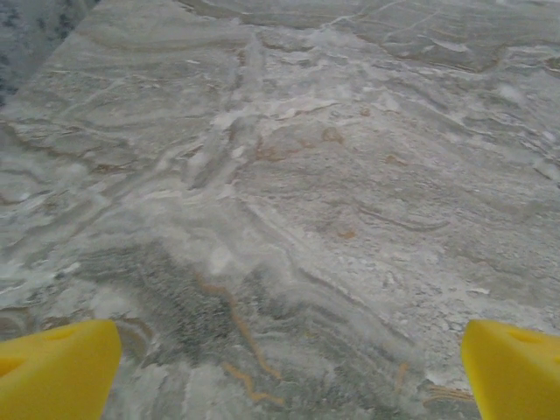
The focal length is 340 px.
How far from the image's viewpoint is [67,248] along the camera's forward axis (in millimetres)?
175

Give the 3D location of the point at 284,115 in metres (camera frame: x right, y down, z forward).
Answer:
(0.000, -0.065, 0.235)

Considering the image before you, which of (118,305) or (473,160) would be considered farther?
(473,160)

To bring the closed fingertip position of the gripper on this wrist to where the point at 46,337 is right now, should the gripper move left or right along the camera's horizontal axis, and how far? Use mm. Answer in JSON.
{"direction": "left", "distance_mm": 56}

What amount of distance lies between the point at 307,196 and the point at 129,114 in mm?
141

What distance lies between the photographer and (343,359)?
0.14m

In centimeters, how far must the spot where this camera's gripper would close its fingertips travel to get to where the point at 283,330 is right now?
6.0

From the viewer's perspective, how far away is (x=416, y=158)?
0.21 meters

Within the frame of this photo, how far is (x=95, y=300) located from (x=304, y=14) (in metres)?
0.30

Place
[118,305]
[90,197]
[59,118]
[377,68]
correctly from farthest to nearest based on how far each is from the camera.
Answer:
1. [377,68]
2. [59,118]
3. [90,197]
4. [118,305]

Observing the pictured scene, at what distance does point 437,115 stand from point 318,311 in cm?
16.2

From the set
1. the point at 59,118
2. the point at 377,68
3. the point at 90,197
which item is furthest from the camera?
the point at 377,68

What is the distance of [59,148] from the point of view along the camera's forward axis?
218mm

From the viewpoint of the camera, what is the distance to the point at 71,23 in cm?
33.4

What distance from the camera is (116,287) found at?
0.533ft

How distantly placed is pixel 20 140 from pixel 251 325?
0.20 metres

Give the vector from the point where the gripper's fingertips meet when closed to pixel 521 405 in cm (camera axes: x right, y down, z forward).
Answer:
(4.8, 0.5, -2.3)

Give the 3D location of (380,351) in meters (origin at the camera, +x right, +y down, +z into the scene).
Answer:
(0.041, 0.060, 0.144)

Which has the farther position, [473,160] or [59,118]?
[59,118]

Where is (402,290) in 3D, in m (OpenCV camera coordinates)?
(0.056, 0.037, 0.160)

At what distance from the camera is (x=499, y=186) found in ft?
0.64

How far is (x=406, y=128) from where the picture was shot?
22.7 centimetres

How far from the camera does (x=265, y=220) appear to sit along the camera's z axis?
0.605 feet

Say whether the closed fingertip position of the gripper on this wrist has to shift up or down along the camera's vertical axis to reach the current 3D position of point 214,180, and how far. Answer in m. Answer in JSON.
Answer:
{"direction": "up", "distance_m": 0.052}

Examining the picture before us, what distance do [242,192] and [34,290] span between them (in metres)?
0.11

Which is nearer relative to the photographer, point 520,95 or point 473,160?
point 473,160

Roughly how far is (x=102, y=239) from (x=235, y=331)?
8.7cm
